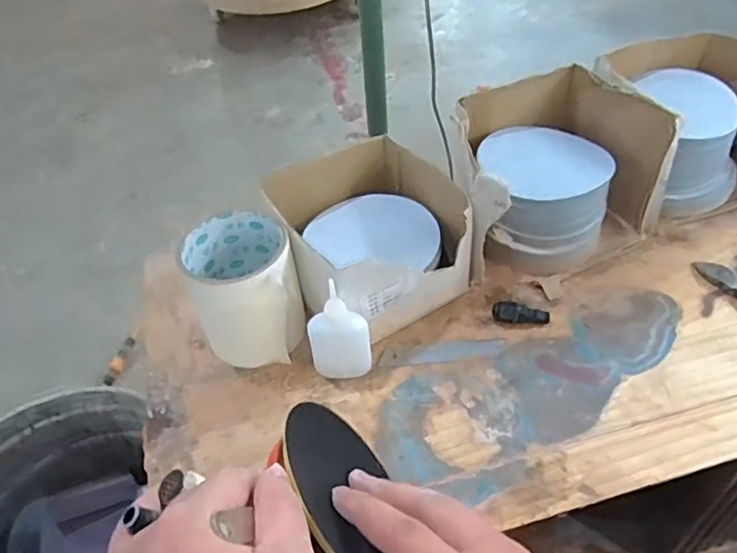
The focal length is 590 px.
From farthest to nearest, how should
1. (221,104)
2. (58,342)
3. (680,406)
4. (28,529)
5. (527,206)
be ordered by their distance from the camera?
1. (221,104)
2. (58,342)
3. (28,529)
4. (527,206)
5. (680,406)

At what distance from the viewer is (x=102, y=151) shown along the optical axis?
5.413ft

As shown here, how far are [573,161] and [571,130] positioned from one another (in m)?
0.087

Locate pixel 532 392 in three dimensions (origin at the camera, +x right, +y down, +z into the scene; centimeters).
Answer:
(12.6, 8.9, 45.5)

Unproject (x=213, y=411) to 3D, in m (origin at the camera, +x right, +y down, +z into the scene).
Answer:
(-0.122, 0.106, 0.463)

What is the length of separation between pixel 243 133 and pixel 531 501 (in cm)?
141.5

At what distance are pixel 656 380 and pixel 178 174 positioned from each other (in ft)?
4.462

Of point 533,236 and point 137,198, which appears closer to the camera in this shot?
point 533,236

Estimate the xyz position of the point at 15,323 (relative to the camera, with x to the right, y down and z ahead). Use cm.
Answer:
(-73.4, 9.9, 122.6)

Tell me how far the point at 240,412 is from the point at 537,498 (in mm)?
227

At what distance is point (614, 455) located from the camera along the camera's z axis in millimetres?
418

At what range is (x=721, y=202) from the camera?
584 mm

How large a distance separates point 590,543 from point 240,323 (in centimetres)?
47.2

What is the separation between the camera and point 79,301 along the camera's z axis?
1.274 metres

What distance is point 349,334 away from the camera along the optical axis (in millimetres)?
444

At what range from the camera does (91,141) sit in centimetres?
168.3

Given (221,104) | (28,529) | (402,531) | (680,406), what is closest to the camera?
(402,531)

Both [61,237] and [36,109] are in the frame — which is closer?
[61,237]

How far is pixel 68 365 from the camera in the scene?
1.126m

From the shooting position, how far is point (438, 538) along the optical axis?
0.934ft

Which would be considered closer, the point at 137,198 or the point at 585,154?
the point at 585,154

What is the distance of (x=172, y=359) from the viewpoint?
0.501m

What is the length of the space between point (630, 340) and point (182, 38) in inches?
81.78
